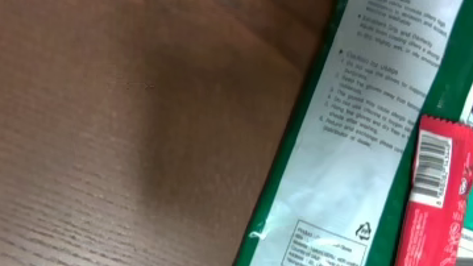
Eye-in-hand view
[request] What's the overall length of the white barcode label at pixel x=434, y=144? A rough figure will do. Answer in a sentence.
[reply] It's 3 cm long.
